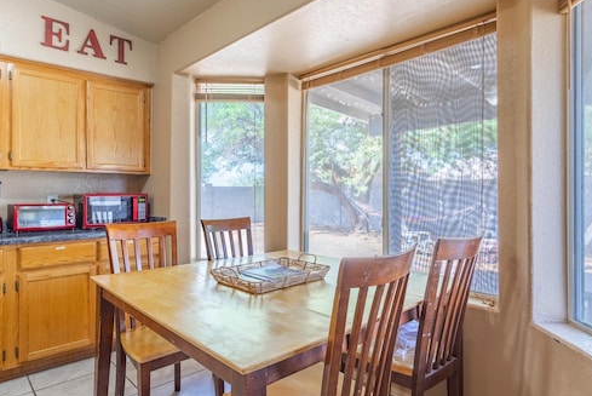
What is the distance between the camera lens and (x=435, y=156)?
2.20m

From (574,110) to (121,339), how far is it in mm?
2356

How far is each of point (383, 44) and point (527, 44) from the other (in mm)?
912

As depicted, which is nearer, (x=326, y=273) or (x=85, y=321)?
(x=326, y=273)

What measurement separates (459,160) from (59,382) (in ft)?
9.07

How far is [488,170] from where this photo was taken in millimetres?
1981

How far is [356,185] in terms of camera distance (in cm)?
271

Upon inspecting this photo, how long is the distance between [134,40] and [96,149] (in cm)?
98

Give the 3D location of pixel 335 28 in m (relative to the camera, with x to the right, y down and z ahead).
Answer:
(0.23, -0.99, 2.19)

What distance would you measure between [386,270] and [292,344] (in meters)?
0.35

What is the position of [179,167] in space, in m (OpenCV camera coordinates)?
(-0.96, -0.25, 3.13)

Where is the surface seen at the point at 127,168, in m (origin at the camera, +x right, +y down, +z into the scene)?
(-1.41, -0.25, 3.18)

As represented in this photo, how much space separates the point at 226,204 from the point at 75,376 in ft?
5.19

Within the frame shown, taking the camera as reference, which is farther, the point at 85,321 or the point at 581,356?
the point at 85,321

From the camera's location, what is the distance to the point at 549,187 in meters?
1.67

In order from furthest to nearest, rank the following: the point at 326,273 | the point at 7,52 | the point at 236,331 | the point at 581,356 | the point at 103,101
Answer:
1. the point at 103,101
2. the point at 7,52
3. the point at 326,273
4. the point at 581,356
5. the point at 236,331

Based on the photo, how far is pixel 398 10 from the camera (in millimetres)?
1946

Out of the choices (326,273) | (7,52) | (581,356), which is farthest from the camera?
(7,52)

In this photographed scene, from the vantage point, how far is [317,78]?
293cm

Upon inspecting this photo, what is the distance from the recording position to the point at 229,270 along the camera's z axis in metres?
1.86

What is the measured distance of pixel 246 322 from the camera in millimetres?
1273

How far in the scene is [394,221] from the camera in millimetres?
2456

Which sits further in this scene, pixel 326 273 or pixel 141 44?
pixel 141 44
